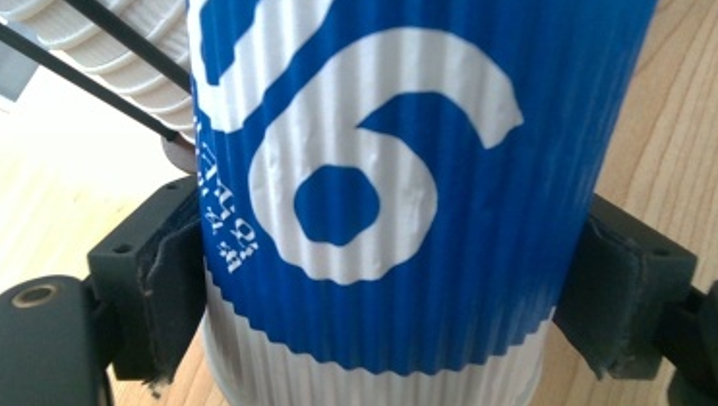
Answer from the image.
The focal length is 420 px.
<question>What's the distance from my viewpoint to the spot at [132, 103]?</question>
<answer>about 0.204 m</answer>
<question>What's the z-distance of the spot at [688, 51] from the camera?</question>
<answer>about 0.136 m</answer>
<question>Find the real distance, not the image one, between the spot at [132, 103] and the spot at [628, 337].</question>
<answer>about 0.218 m</answer>
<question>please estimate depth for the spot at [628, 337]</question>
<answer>about 0.065 m</answer>
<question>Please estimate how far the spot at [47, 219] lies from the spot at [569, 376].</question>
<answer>about 0.322 m</answer>
